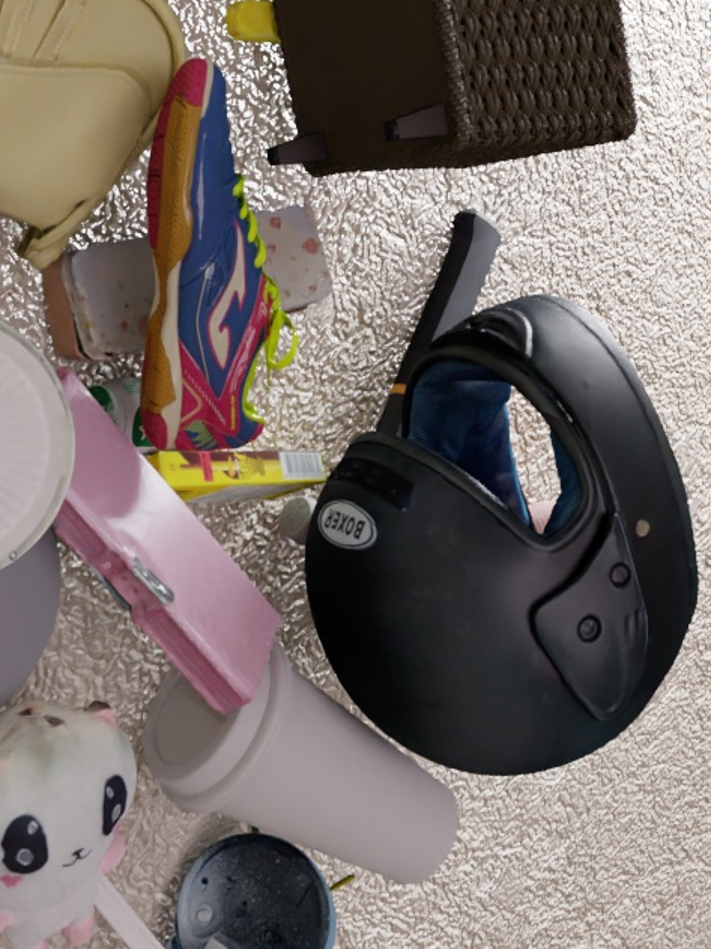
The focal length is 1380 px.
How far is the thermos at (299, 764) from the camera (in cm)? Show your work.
Opposite edges: (148, 704), (458, 807)
True size across the line of sight ≈ 23.3 cm
Size in the image = √((458 - 148)² + (807 - 704)²) = 327 px
Depth = focal length × true size / size in the image = 1380 × 23.3 / 327 = 98.3 cm
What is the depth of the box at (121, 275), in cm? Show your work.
Opposite edges: (45, 315), (326, 260)
True size across the line of sight ≈ 19.7 cm
Size in the image = √((326 - 45)² + (315 - 260)²) = 286 px
Depth = focal length × true size / size in the image = 1380 × 19.7 / 286 = 95.1 cm
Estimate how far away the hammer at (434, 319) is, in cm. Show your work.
Opposite edges: (489, 221), (299, 543)
True size across the line of sight ≈ 29.9 cm
Size in the image = √((489 - 299)² + (543 - 221)²) = 374 px
Depth = focal length × true size / size in the image = 1380 × 29.9 / 374 = 110.3 cm
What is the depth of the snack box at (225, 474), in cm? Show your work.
Opposite edges: (161, 476), (326, 476)
True size across the line of sight ≈ 11.7 cm
Size in the image = 326 - 161 = 165 px
Depth = focal length × true size / size in the image = 1380 × 11.7 / 165 = 97.9 cm
